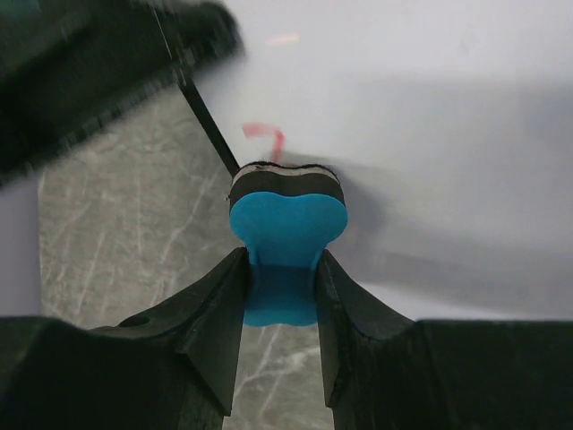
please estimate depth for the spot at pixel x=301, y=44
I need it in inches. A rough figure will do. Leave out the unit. 5
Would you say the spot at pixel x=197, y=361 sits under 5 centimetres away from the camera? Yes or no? No
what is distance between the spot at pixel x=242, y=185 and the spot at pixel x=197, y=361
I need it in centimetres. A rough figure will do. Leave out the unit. 7
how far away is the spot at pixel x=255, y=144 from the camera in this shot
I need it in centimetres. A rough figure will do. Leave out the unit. 15
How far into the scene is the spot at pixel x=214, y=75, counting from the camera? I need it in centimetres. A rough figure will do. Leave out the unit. 13
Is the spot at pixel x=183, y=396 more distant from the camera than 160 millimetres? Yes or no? No
